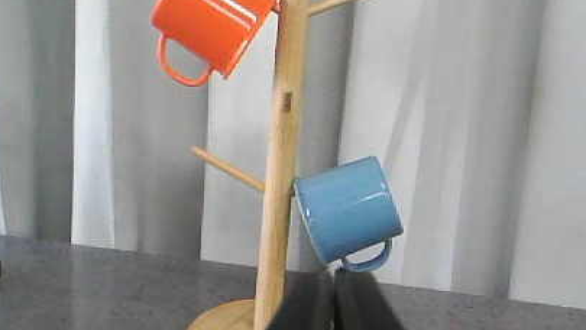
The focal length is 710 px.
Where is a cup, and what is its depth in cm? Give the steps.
Location: (345, 203)
Edges: (308, 233), (393, 204)
Size in the image = √((393 − 308)² + (233 − 204)²) = 90 px
Real size ≈ 6.7 cm
Distance = focal length × real size / size in the image = 710 × 6.7 / 90 = 52.9 cm
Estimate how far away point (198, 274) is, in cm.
69.9
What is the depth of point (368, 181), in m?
0.53
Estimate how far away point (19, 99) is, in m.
0.72
